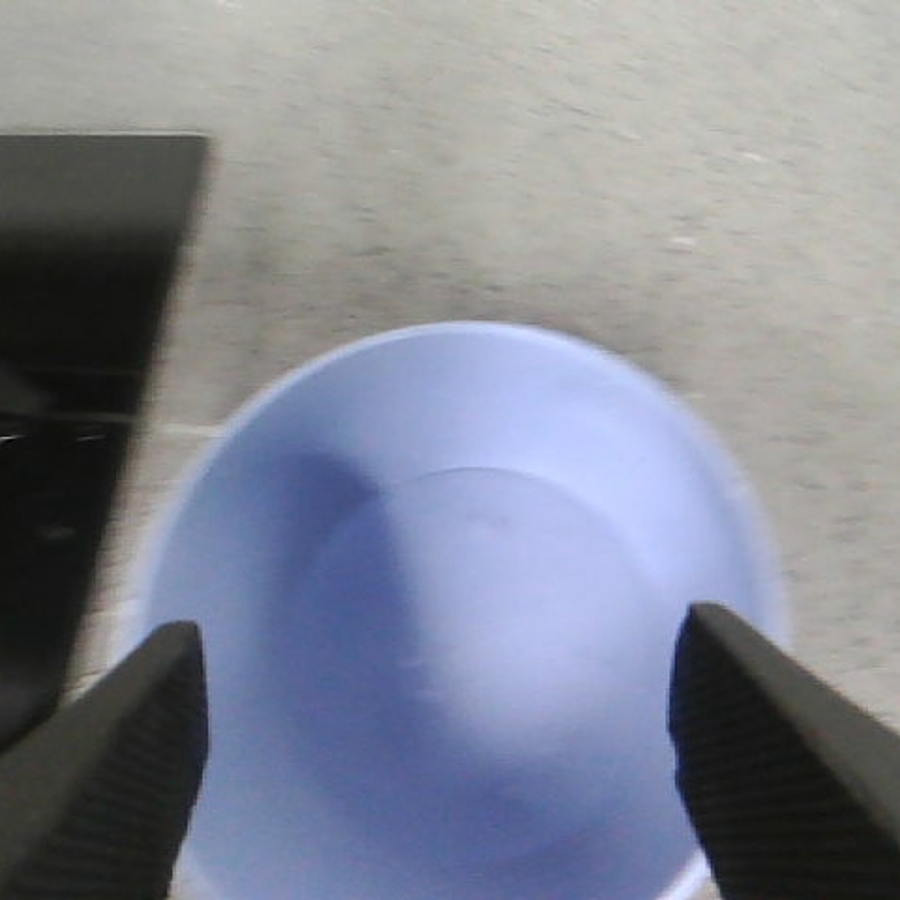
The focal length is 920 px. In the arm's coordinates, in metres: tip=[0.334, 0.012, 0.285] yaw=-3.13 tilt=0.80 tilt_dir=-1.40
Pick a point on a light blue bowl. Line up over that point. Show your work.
Light blue bowl: pixel (439, 552)
Going straight down, the gripper lands at: (537, 768)
Error right in the image ≈ -0.025 m
Error up in the image ≈ 0.062 m
Image right, in the arm's axes = (cos(yaw), sin(yaw)) = (cos(-3.13), sin(-3.13)) = (-1.000, -0.012)
Image up, in the arm's axes = (-sin(yaw), cos(yaw)) = (0.012, -1.000)
Move = error right * image right + error up * image up = -0.025 * (-1.000, -0.012) + 0.062 * (0.012, -1.000) = (0.026, -0.062) m
Goal = tip + move = (0.334, 0.012) + (0.026, -0.062) = (0.360, -0.050) m
Distance to move = sqrt(0.026^2 + (-0.062)^2) = 0.067 m
Lined up to begin with (within 0.02 m)? 0.067 >= 0.02, so no
